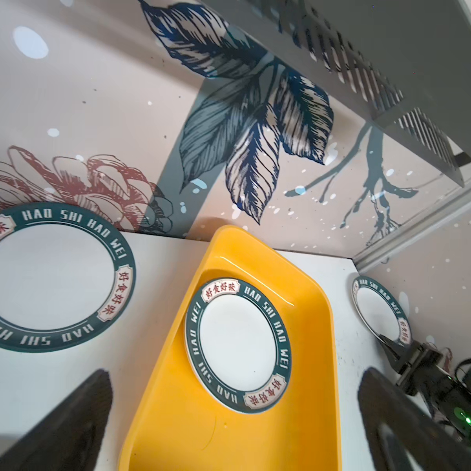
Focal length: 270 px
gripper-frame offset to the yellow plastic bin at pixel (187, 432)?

left: 5.2 cm; down: 24.5 cm; forward: 11.4 cm

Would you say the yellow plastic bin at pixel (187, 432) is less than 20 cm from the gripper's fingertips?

no

